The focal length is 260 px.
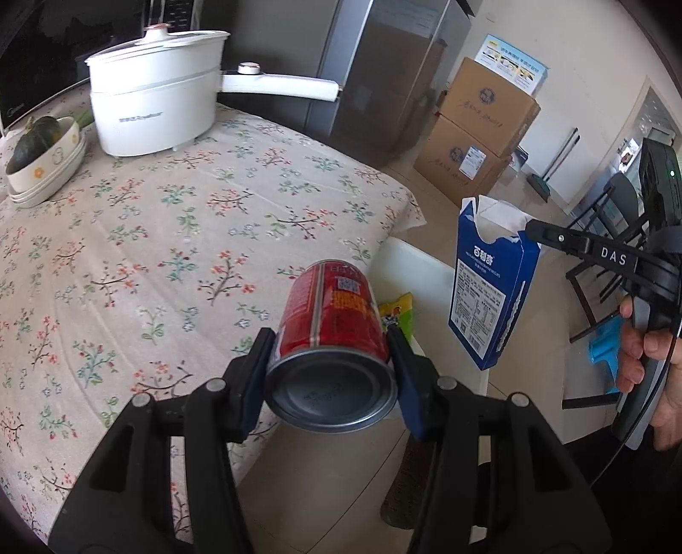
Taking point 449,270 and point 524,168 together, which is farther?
point 524,168

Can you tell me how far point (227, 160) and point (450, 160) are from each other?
958 millimetres

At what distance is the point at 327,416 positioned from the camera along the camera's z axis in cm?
9.2

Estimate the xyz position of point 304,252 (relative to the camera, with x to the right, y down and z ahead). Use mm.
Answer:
(-25, -16, 266)

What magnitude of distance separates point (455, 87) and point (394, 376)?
1.146 m

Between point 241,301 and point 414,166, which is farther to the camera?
point 414,166

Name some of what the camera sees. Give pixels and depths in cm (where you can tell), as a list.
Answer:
- white electric pot (158, 102): 23.7 cm
- bin (409, 256): 39.2 cm
- squash (43, 149)
- floral tablecloth (171, 239): 23.5 cm

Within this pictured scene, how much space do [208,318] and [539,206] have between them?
224.1 centimetres

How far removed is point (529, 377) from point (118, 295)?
1005 millimetres

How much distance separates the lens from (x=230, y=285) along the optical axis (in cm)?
22.4

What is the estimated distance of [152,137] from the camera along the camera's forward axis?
27.2cm

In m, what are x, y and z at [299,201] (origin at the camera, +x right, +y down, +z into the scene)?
(-0.038, -0.081, 0.312)

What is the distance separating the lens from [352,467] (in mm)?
401

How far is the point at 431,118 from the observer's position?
110.9 cm

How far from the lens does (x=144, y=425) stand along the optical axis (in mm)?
51

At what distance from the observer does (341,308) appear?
0.345 feet

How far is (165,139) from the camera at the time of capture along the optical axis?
289 millimetres
